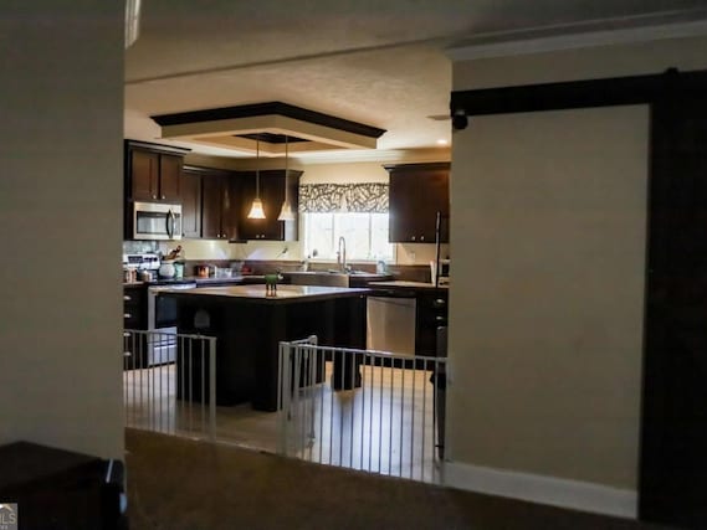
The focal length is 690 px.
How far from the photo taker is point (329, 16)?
3.29 metres

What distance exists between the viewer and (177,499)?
3.60m

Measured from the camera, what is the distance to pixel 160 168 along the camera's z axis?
791cm

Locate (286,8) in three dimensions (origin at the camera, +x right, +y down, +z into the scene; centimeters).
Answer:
(-31, -118, 316)

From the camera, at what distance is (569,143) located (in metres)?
3.69

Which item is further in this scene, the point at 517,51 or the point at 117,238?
the point at 517,51

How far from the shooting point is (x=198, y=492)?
3.72 meters

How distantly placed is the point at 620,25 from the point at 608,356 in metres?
1.66

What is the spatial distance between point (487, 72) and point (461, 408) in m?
1.89

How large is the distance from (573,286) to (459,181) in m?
0.84

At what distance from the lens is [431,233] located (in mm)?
8152

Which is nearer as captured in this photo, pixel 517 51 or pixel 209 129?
pixel 517 51

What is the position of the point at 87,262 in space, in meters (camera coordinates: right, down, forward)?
(-1.01, -0.01, 2.59)

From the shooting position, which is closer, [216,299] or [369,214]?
[216,299]

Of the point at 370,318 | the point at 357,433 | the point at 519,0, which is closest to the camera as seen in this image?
the point at 519,0

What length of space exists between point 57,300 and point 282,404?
2362 mm

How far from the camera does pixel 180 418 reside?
17.5 feet

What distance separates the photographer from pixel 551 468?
3.74 metres

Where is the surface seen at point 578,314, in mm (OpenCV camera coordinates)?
(1188, 263, 3679)

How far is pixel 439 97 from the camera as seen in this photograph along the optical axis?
5.13 metres

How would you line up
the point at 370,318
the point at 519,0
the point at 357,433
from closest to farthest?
the point at 519,0, the point at 357,433, the point at 370,318

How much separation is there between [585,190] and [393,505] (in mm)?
1936

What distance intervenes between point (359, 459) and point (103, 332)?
87.1 inches
